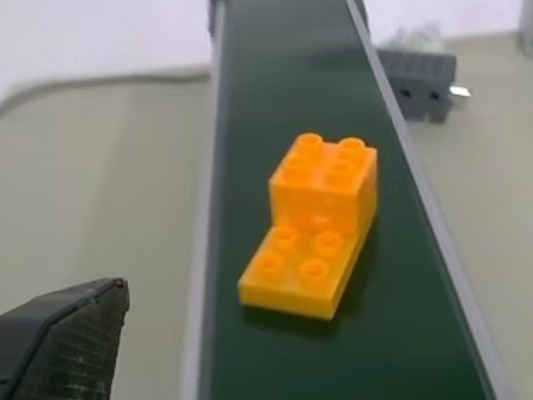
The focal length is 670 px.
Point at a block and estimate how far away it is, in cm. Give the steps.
Position in the image: (315, 222)
Endpoints: (271, 212), (366, 241)
Size in the image = √((366 − 271)² + (241 − 212)²) = 99 px
True size ≈ 3.1 cm
Depth = focal length × true size ÷ size in the image = 670 × 3.1 ÷ 99 = 21.0 cm
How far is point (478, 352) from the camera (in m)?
0.18
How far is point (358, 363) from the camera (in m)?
0.18
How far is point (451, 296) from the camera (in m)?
0.20
